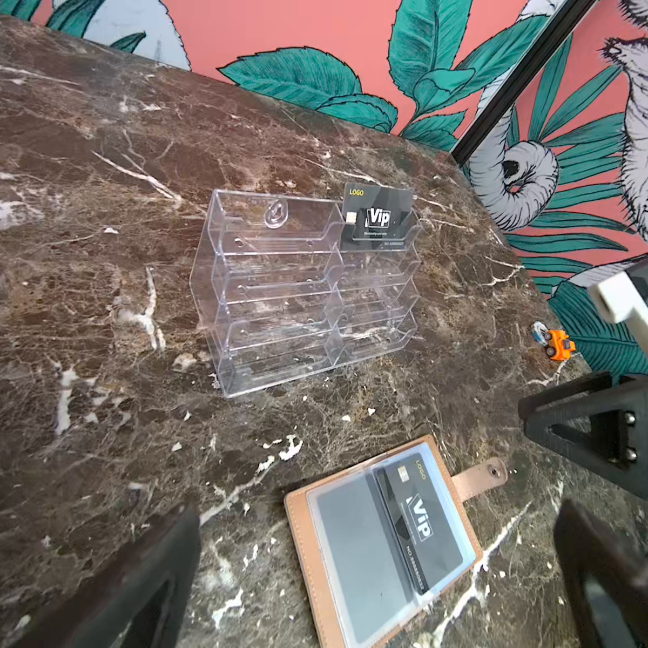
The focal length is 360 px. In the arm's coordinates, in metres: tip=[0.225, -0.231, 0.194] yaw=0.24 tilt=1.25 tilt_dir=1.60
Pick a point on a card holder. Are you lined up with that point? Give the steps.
Card holder: pixel (360, 561)
Going straight down, the gripper lands at: (214, 594)
Offset right in the picture ~ 0.092 m
Offset up in the picture ~ 0.022 m
Picture right, in the arm's axes = (cos(yaw), sin(yaw)) = (cos(0.24), sin(0.24)) = (0.971, 0.238)
Picture up, in the arm's axes = (-sin(yaw), cos(yaw)) = (-0.238, 0.971)
Move = offset right * picture right + offset up * picture up = 0.092 * (0.971, 0.238) + 0.022 * (-0.238, 0.971) = (0.084, 0.043) m
New position = tip + move = (0.225, -0.231) + (0.084, 0.043) = (0.309, -0.188) m
Distance to move = sqrt(0.084**2 + 0.043**2) = 0.094 m
Lined up (within 0.02 m)? 0.094 >= 0.02, so no
